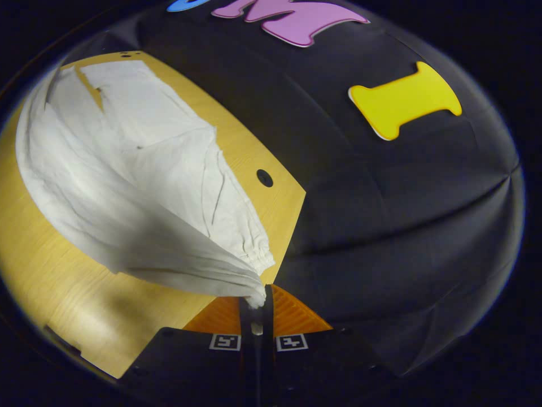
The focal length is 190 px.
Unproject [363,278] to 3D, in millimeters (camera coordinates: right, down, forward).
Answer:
(317, 280, 503)

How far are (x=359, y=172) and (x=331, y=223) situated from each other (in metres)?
0.26

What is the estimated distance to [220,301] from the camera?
9.9cm

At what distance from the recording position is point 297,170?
0.58m

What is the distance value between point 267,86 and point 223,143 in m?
0.23

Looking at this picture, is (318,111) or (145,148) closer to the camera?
(145,148)

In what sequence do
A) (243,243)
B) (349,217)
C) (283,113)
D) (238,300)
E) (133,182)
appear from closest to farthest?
(238,300), (133,182), (243,243), (283,113), (349,217)

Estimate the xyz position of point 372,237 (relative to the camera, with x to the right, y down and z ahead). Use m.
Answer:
(0.368, 0.135, 0.567)

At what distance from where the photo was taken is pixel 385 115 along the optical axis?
32.4 centimetres

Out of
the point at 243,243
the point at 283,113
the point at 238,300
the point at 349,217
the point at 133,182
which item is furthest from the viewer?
the point at 349,217

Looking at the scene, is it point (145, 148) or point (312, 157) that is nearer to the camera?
point (145, 148)

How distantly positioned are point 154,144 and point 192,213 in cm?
15.5

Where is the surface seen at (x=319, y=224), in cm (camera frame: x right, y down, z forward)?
(19.1, 9.2, 68.1)

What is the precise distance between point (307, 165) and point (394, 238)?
1.354 feet

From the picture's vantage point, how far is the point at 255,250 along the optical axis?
1.028 feet

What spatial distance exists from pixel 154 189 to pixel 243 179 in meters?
0.23

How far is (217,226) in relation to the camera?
283 millimetres

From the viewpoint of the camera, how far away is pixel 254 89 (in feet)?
1.37

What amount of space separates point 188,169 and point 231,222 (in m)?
0.13

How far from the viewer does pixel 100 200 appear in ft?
0.48

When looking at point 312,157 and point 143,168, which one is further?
point 312,157

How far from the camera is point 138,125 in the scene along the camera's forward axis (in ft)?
0.79

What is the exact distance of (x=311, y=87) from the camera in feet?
1.18
